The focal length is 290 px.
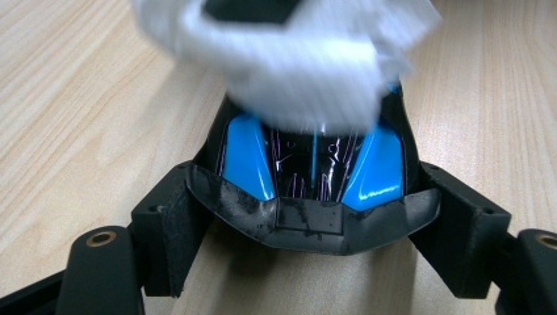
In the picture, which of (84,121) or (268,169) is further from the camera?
(84,121)

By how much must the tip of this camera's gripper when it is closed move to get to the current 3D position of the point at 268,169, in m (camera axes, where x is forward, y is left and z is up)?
(-0.039, 0.012, 0.004)

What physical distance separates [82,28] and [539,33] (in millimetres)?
239

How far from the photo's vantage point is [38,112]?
0.418 feet

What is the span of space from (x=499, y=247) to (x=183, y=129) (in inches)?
4.44

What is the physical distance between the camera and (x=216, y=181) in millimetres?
70

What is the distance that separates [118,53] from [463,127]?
166 millimetres

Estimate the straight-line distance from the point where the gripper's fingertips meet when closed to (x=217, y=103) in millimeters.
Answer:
51

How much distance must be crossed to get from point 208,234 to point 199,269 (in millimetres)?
12

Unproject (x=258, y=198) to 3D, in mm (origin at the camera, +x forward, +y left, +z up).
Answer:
(68, 5, -10)

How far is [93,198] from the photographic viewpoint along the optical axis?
10.9 centimetres

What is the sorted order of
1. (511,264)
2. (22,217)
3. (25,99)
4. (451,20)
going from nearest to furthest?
(511,264)
(22,217)
(25,99)
(451,20)

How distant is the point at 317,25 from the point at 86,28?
0.466 ft

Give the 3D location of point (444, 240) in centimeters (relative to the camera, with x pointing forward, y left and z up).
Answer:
(7.1, -4.2, -2.1)

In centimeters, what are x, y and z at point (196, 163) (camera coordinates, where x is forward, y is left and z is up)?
(8.2, 2.4, -0.2)

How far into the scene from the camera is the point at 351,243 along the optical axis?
0.062m

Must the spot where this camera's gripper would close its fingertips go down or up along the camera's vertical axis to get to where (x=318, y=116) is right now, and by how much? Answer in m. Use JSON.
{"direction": "up", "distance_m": 0.018}

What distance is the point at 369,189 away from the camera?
0.236ft

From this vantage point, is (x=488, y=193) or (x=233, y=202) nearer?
(x=233, y=202)

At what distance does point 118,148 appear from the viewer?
11.9cm

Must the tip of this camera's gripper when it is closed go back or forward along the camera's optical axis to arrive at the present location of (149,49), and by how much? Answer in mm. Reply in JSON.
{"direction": "forward", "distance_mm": 30}

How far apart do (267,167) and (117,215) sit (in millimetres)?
68

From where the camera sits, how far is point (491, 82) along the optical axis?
0.434 feet

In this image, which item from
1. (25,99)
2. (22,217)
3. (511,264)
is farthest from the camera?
(25,99)

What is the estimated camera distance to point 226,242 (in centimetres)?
10.2

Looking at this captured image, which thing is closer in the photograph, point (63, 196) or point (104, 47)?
point (63, 196)

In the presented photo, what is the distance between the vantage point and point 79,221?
106mm
